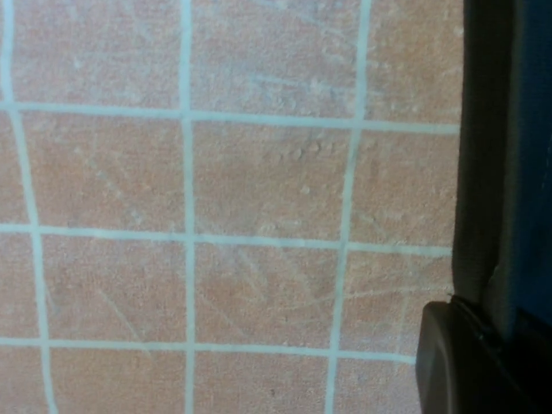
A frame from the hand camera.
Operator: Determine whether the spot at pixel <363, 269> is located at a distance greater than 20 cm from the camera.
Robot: Nope.
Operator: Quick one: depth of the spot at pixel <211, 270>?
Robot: It's roughly 16.2 cm from the lens.
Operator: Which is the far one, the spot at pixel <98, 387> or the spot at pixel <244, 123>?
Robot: The spot at pixel <98, 387>, by depth.
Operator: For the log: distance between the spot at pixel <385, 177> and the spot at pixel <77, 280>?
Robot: Around 10.1 cm.
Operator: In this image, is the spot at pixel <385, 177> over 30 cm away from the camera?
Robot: Nope.
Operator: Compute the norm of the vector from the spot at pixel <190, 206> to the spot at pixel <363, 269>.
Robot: I'd say 5.7 cm.
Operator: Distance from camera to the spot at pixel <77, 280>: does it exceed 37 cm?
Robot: Nope.
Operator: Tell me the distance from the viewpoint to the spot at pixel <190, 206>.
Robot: 15.5 cm or so.
